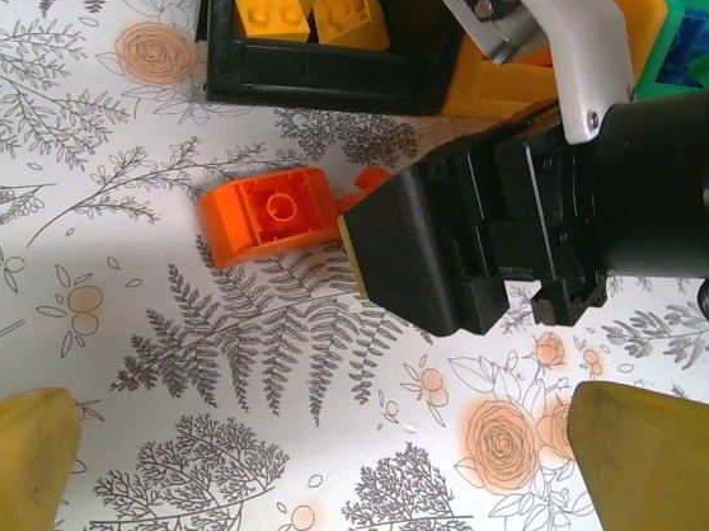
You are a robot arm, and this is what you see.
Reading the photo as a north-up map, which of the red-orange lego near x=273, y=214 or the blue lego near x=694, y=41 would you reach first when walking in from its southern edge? the red-orange lego
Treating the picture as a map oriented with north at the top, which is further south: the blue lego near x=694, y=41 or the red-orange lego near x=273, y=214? the red-orange lego
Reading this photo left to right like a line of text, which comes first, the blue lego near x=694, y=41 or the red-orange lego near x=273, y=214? the red-orange lego
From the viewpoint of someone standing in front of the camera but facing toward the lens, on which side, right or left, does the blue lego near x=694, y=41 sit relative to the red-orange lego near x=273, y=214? left
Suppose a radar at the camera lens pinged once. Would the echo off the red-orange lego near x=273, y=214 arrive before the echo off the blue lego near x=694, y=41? yes
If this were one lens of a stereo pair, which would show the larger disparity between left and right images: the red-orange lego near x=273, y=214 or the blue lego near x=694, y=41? the red-orange lego
